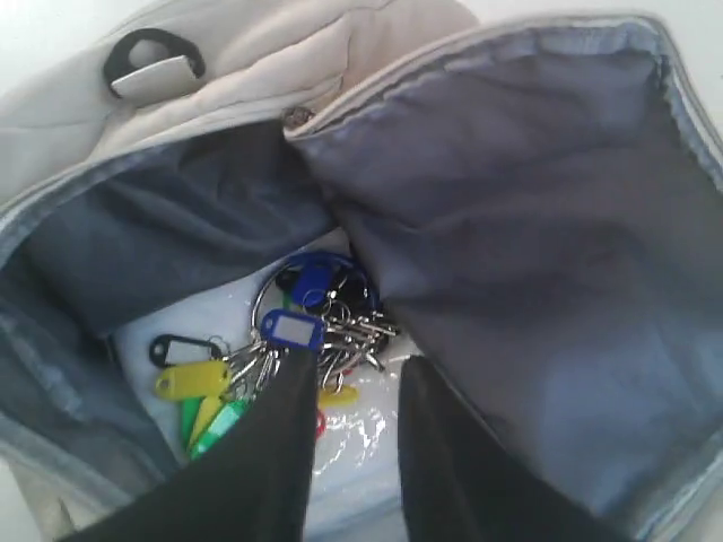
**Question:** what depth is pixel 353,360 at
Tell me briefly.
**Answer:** I'd say 34.4 cm.

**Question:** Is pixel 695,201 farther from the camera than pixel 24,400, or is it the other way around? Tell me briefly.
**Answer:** Pixel 695,201.

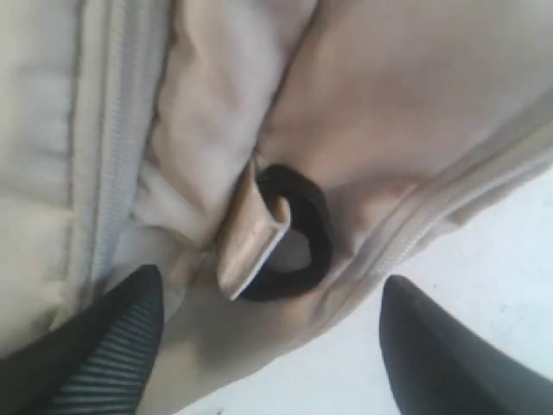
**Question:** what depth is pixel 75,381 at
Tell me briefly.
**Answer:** I'd say 7.0 cm.

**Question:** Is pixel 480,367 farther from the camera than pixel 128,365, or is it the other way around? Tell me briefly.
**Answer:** Pixel 128,365.

